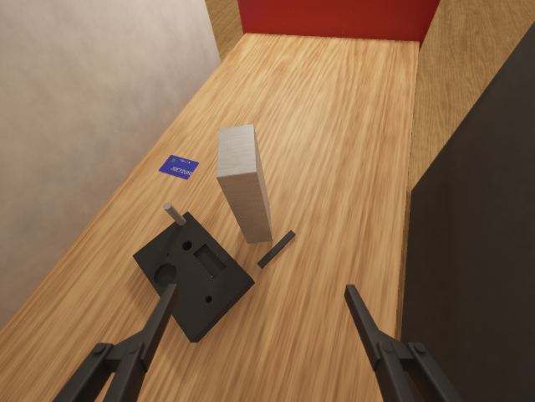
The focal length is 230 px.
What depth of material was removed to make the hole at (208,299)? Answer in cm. 1.7
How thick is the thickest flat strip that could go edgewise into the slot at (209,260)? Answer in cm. 2.7
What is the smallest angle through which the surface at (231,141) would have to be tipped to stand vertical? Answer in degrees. 90
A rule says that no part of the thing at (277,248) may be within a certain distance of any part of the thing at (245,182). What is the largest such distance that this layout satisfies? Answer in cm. 1.1
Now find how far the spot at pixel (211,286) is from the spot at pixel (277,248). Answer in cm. 12.7
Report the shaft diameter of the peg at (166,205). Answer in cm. 1.4
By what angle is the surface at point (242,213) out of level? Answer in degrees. 90
